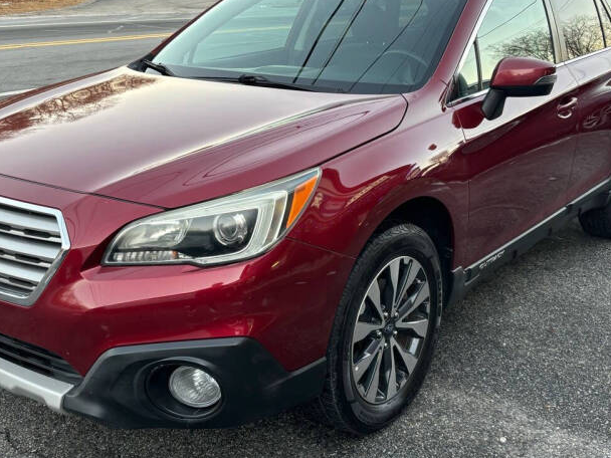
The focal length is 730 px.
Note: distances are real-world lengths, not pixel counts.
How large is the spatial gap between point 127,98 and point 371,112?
1072 millimetres

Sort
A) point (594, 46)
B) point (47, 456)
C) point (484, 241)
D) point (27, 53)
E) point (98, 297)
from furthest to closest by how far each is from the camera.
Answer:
1. point (27, 53)
2. point (594, 46)
3. point (484, 241)
4. point (47, 456)
5. point (98, 297)

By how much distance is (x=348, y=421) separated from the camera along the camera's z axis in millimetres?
2608

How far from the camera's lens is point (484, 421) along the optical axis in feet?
9.63

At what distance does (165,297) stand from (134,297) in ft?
0.30

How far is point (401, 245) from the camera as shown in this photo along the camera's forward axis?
263 cm

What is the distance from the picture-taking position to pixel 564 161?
3851 millimetres

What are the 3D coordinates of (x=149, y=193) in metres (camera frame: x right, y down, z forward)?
(-0.48, -0.11, 2.20)

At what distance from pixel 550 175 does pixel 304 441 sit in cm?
192

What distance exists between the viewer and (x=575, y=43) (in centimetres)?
408

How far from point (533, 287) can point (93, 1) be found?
30.3 metres

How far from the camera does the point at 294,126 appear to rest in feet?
8.43

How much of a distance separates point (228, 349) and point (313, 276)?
1.14ft

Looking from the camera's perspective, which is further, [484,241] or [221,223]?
[484,241]

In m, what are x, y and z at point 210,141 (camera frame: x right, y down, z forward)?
(-0.33, -0.30, 2.49)

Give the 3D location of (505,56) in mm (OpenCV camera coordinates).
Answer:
(942, -811, 3426)

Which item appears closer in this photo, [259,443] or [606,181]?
[259,443]

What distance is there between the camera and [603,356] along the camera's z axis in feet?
11.5

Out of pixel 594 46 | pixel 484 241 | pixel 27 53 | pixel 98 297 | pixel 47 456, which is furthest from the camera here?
pixel 27 53

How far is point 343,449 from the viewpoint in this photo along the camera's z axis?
2711 millimetres

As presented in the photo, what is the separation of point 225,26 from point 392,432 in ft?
7.57

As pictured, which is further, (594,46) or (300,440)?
(594,46)

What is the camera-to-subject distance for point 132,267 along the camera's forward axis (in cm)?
215
